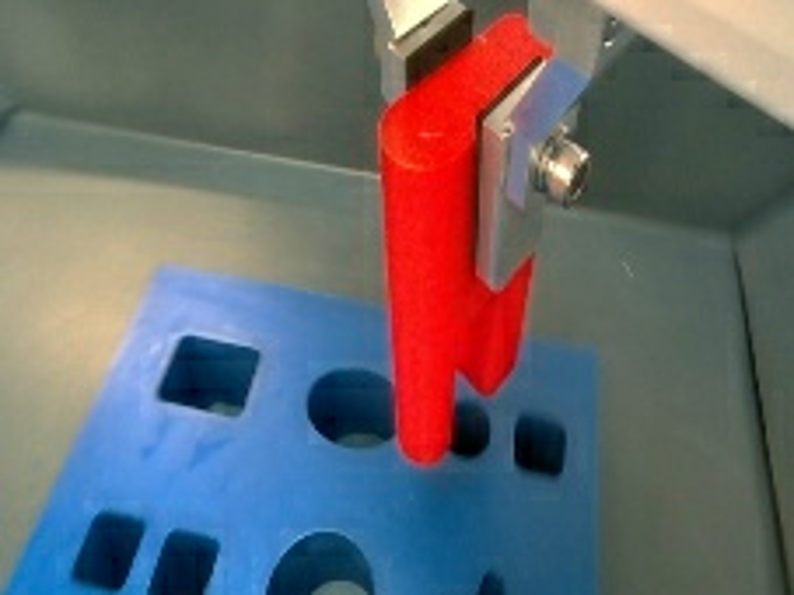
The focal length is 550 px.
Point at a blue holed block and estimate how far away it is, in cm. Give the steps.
Position in the image: (239, 460)
Edge pixels: (40, 525), (596, 525)
Apparent size = 596 - 40 = 556 px
Actual size ~ 22.9 cm
Depth = focal length * actual size / apparent size = 550 * 22.9 / 556 = 22.7 cm
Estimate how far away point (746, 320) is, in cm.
34.1
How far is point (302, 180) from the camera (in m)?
0.385
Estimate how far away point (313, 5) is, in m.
0.335
